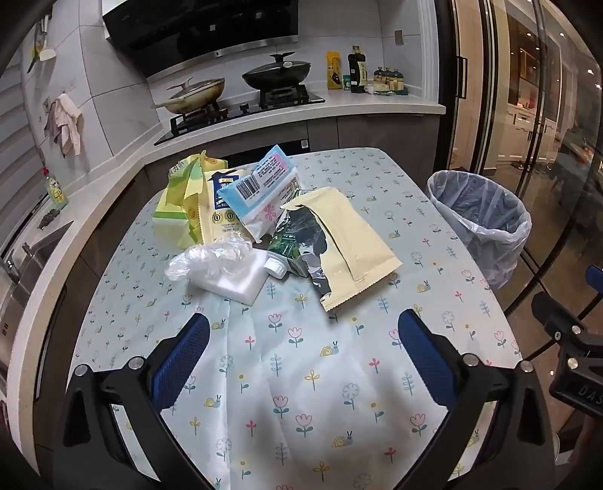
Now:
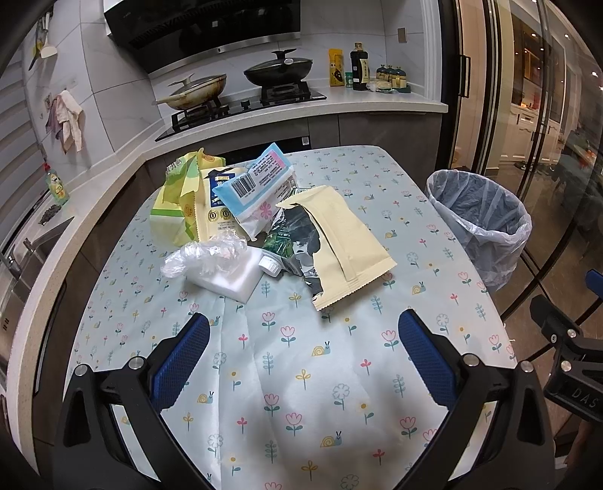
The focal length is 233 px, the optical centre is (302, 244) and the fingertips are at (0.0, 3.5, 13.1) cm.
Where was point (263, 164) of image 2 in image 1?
[266, 166]
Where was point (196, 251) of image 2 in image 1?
[201, 253]
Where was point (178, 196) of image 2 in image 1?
[182, 199]
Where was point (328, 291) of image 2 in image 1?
[336, 291]
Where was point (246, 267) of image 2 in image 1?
[252, 269]
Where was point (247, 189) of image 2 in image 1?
[252, 191]
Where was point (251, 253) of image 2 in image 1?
[256, 255]
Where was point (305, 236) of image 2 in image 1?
[310, 237]
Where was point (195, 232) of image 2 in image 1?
[198, 235]
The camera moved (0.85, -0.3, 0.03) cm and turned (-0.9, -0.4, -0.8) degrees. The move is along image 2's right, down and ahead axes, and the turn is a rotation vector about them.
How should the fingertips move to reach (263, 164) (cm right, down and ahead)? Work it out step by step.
In image 1: (266, 166)
Lens distortion: small
Without the rotation = (266, 166) rotated by (0.9, 0.4, 0.8) degrees = (269, 162)
Disparity in x = 269 - 263 = 6 px, too small to triangulate
Depth ≈ 29.6 cm
Right of the camera ≈ -5.2 cm
Down from the camera ≈ -10.8 cm
Offset = (right, down, depth) - fingertips = (-5.2, -10.8, 29.6) - (0.0, 3.5, 13.1) = (-5.2, -14.3, 16.5) cm
Between the fingers? no
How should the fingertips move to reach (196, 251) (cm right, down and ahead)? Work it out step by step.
In image 1: (201, 253)
Lens distortion: small
Without the rotation = (201, 253) rotated by (0.9, 0.4, 0.8) degrees = (203, 248)
Disparity in x = 203 - 196 = 7 px, too small to triangulate
Depth ≈ 24.9 cm
Right of the camera ≈ -12.2 cm
Down from the camera ≈ 0.8 cm
Offset = (right, down, depth) - fingertips = (-12.2, 0.8, 24.9) - (0.0, 3.5, 13.1) = (-12.2, -2.7, 11.8) cm
Between the fingers? no
